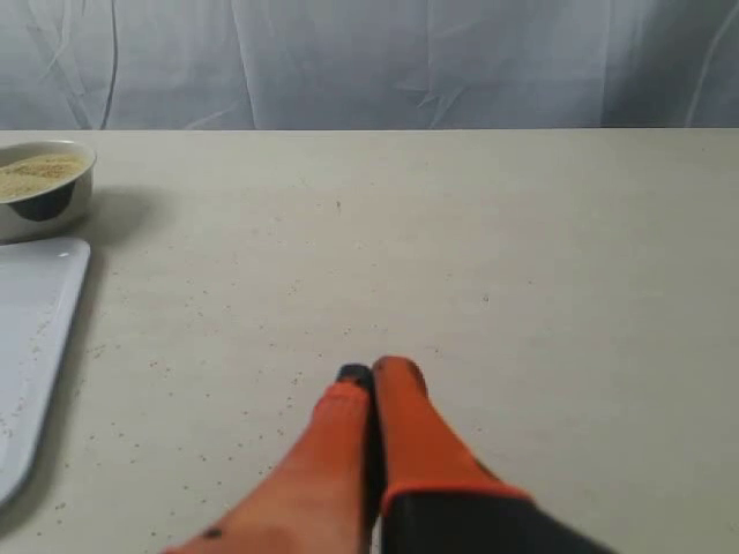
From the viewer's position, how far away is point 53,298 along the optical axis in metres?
0.43

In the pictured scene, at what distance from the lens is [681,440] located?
312 mm

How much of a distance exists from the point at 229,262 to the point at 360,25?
0.43 metres

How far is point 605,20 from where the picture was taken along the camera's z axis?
0.71 metres

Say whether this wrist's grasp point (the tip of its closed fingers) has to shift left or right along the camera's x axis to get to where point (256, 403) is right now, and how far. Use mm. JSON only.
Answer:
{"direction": "left", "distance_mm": 68}

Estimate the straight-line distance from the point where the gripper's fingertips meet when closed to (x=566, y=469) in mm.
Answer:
222

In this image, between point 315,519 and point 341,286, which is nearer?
point 315,519

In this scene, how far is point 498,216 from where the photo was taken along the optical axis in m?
0.51

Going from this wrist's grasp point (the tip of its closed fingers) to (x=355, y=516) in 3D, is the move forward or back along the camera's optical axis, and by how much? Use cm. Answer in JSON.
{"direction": "back", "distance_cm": 5.3}

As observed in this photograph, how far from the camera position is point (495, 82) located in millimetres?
769

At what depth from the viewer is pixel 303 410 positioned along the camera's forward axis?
0.34 metres

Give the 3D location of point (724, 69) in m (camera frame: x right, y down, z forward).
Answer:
(0.457, -0.235, 0.735)

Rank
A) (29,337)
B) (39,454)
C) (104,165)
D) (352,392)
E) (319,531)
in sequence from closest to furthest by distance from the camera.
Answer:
(319,531), (352,392), (39,454), (29,337), (104,165)

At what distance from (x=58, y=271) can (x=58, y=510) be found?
21.9cm

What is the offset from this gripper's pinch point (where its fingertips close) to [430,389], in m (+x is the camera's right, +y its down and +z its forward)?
(0.036, 0.049, 0.227)

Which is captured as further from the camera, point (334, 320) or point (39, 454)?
point (334, 320)

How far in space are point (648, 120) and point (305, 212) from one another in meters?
0.52

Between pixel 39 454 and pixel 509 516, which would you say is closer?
pixel 509 516

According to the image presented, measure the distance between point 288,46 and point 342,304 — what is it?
18.94 inches

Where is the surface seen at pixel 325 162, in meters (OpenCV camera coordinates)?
(-0.046, -0.099, 0.617)

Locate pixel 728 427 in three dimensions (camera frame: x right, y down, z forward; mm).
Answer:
(200, 97, 318)

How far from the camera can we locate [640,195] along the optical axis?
0.53 m

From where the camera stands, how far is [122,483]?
11.88 inches

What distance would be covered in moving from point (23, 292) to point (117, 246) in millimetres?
80

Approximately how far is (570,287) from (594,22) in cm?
44.8

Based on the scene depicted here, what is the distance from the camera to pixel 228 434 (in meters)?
0.33

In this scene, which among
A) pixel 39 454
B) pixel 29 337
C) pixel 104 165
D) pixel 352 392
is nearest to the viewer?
pixel 352 392
